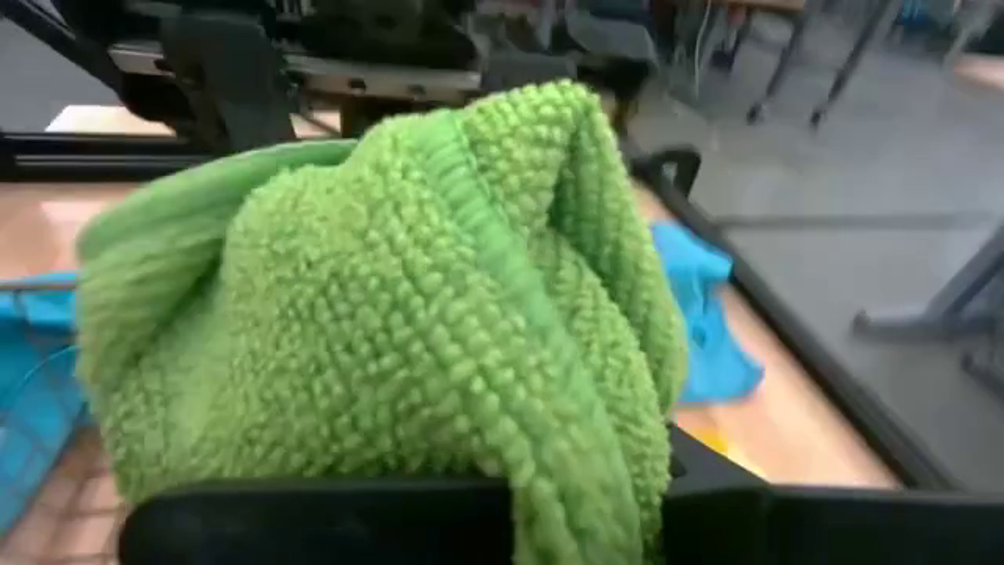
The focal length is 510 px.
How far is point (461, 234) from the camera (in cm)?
6.4
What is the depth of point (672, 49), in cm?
383.9
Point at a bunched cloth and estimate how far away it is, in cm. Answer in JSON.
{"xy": [391, 297], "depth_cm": 6.2}
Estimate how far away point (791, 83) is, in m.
4.117
